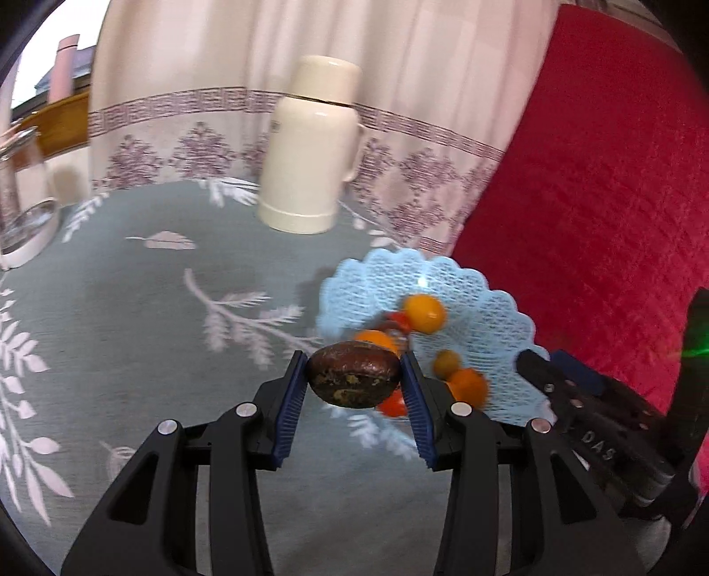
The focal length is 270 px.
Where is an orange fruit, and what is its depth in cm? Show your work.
Pixel: (426, 314)
Endpoints: (417, 294), (434, 332)
Apparent size = sqrt((434 - 417)^2 + (332 - 294)^2) = 42 px
Physical size: about 4.1 cm
Distance from the camera = focal length * physical size / apparent size = 270 * 4.1 / 42 = 26.4 cm
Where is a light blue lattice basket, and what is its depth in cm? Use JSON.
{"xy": [486, 328], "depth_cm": 26.9}
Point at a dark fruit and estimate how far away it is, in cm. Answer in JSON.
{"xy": [350, 375], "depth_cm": 10.6}
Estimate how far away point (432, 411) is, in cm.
7.9
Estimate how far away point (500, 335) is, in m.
0.257
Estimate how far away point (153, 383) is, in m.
0.159
